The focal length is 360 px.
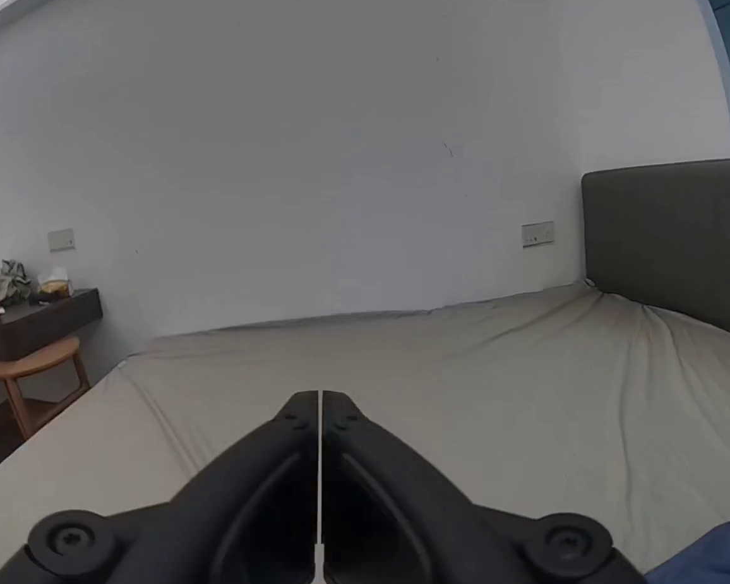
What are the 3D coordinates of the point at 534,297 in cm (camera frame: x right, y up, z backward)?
(72.5, -4.1, -144.6)

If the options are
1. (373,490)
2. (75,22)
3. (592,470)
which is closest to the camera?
(373,490)

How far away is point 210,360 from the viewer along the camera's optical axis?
1.154m

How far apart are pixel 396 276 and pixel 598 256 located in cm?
92.8

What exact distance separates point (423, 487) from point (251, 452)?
0.131ft

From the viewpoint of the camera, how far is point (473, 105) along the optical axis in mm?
1342

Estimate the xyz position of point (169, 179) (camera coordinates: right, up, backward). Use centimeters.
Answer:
(-80.5, 45.1, -128.2)

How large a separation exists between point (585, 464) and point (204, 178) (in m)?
1.506

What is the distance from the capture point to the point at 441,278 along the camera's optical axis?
58.96 inches

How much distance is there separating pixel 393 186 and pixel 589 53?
1093mm

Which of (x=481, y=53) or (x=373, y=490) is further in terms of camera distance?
(x=481, y=53)

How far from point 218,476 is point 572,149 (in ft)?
5.997

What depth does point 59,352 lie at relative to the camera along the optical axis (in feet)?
3.054

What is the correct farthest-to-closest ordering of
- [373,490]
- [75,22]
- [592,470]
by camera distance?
[75,22], [592,470], [373,490]

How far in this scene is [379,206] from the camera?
140.0 centimetres

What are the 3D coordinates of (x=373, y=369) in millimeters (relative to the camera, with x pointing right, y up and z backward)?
(27, -225, -1032)

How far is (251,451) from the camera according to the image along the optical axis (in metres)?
0.079

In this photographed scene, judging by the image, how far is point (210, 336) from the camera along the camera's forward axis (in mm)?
1387

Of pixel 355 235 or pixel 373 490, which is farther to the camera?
pixel 355 235

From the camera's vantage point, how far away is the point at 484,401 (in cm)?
79.3

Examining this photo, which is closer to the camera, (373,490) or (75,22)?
(373,490)

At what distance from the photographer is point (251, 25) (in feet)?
3.810

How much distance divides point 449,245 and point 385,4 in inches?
42.70
